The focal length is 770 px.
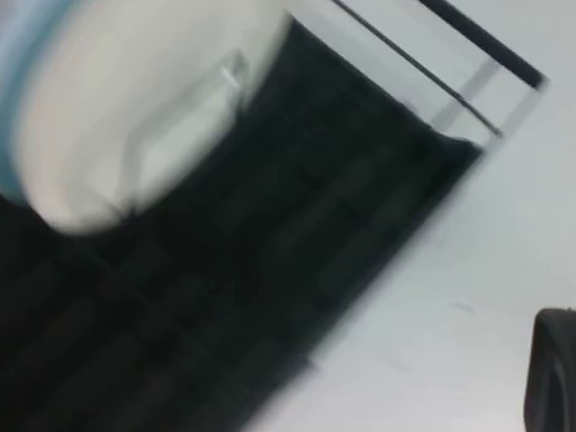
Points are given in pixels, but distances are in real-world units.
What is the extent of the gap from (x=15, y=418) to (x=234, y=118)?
204 mm

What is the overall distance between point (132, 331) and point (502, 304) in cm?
21.0

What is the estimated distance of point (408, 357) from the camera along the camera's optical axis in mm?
424

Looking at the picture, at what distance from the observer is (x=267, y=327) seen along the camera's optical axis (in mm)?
413

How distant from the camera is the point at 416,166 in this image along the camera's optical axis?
477 millimetres

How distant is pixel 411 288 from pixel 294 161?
10.2cm

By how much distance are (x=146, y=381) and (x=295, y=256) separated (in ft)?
0.344

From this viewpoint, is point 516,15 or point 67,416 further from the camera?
point 516,15

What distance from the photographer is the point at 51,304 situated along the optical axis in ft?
1.309

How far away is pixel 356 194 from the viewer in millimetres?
459

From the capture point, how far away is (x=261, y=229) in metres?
0.437

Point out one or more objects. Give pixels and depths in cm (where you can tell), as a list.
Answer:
- cream-white plate [147,78]
- teal-blue plate [19,45]
- rack [180,322]: 40.4 cm

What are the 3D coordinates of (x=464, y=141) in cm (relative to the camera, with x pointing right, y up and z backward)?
(11.4, 4.8, -49.5)

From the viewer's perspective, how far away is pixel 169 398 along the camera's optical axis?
387 millimetres

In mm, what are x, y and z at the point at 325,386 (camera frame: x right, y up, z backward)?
(20, -90, -408)

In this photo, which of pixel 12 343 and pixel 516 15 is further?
pixel 516 15

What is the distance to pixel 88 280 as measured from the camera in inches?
16.02
